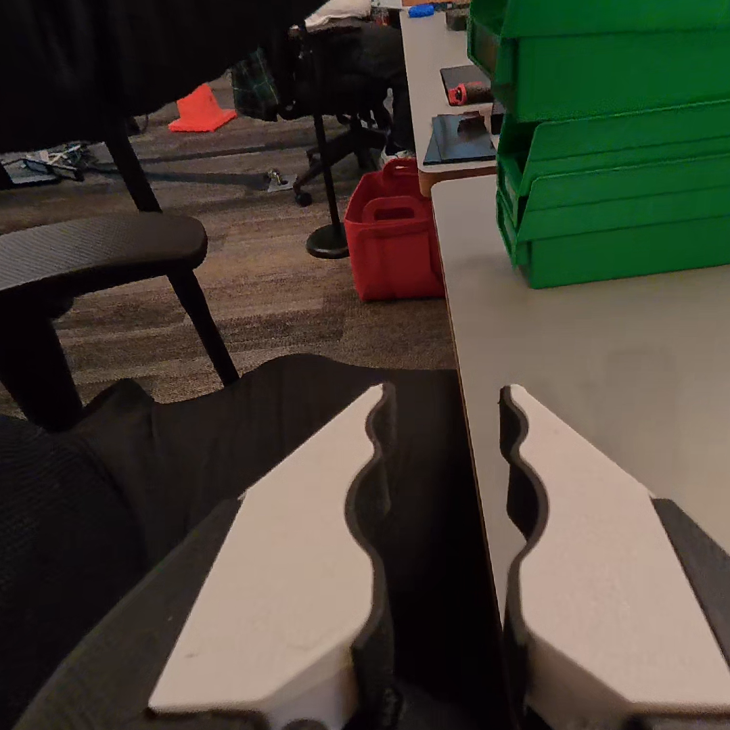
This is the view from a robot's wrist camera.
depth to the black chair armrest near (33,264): 45.8 centimetres
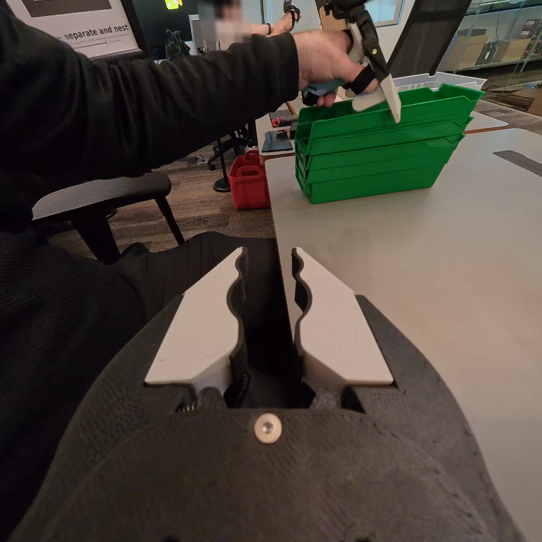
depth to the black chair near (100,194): 40.3 centimetres
